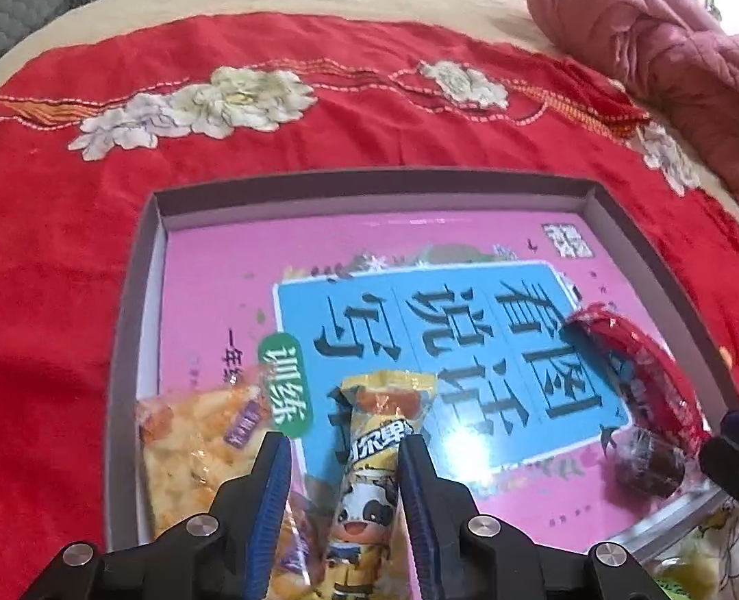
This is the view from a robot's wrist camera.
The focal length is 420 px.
Checking the spot at pixel x=414, y=253 against the spot at pixel x=188, y=567, the farther from the camera turns out to be the spot at pixel x=414, y=253.
Checking the spot at pixel x=609, y=248 against the spot at pixel x=194, y=59, the farther from the camera turns out to be the spot at pixel x=194, y=59.
Checking the spot at pixel x=422, y=61 against the spot at pixel x=433, y=246, the farther from the camera turns out to be the spot at pixel x=422, y=61.
Looking through the camera, the spot at pixel x=66, y=520 is about 11.8cm away.
The direct distance between the spot at pixel x=66, y=520 and the spot at pixel x=422, y=61 works out to 48.6cm.
The real-world distance between the spot at pixel x=433, y=246 and the spot at pixel x=194, y=59 is approximately 33.1cm.
